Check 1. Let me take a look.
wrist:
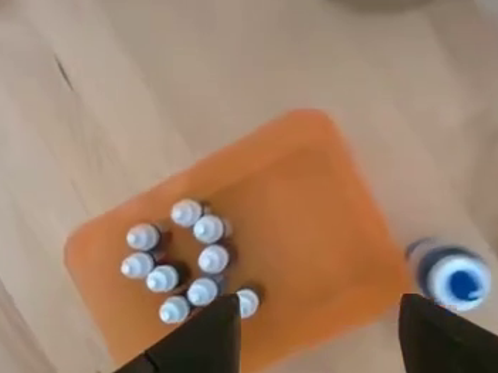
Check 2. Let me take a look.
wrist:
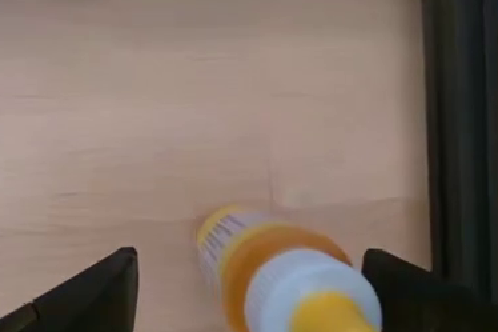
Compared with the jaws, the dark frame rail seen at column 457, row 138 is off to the right.
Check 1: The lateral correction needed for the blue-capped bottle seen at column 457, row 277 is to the right.
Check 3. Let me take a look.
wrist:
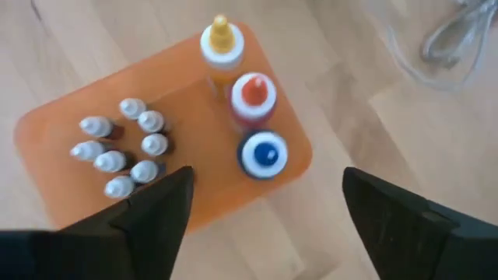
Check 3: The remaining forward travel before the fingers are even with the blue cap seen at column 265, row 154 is 1.5 inches.
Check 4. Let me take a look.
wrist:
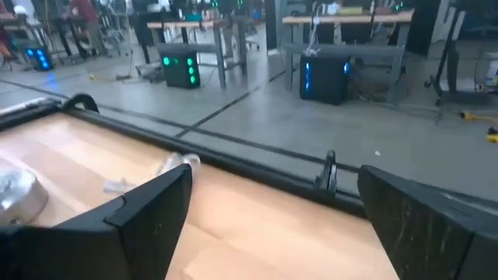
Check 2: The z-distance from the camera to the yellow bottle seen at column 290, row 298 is 3.4 inches.
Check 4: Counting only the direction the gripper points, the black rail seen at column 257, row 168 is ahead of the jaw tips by 9.0 inches.
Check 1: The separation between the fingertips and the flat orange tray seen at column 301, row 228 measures 8.8 inches.
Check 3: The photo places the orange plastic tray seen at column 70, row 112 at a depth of 9.5 inches.
